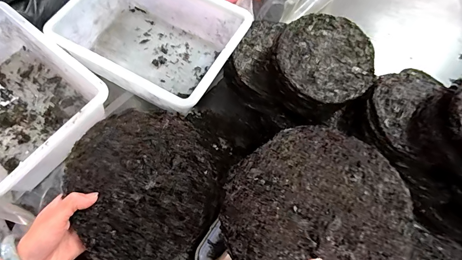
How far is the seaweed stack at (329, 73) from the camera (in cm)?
66.3
